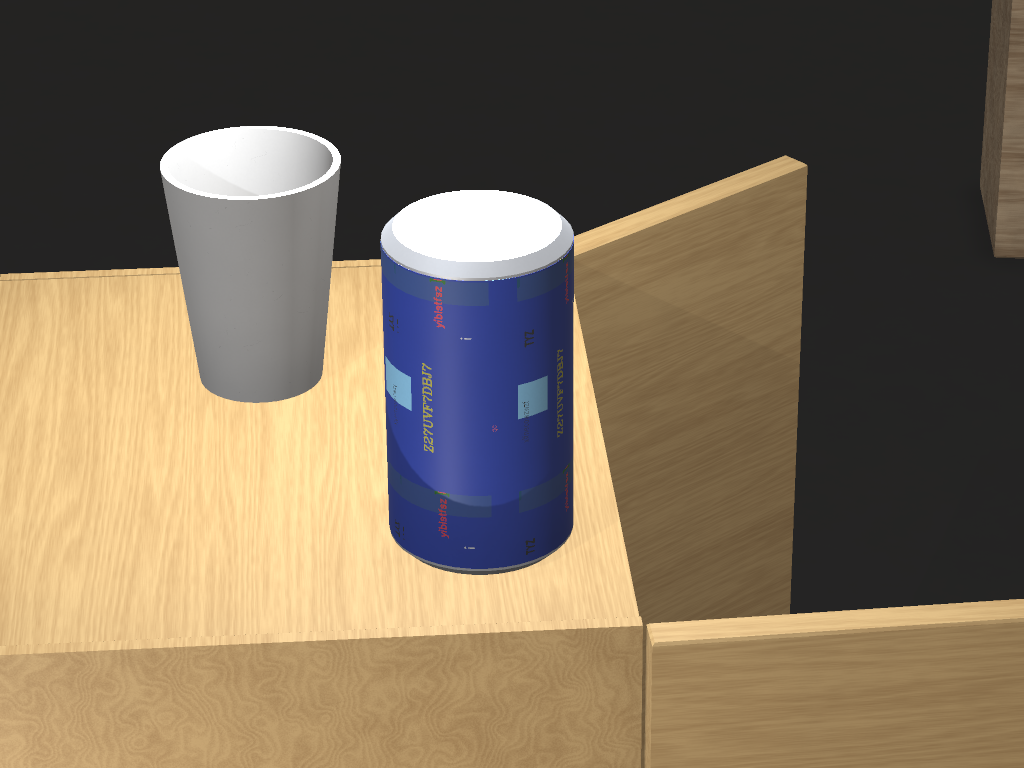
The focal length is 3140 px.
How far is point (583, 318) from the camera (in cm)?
135.1
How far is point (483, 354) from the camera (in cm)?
105.9
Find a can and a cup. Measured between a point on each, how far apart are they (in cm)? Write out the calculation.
Can: at (479, 380), depth ≈ 106.3 cm
Cup: at (255, 255), depth ≈ 118.0 cm
Offset in the image plane ≈ 9.7 cm
Depth offset = 118.0 - 106.3 = 11.7 cm
Total distance = √(offset in the image plane² + depth offset²) = √(9.7² + 11.7²) = 15.2 cm
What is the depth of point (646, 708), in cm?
108.9
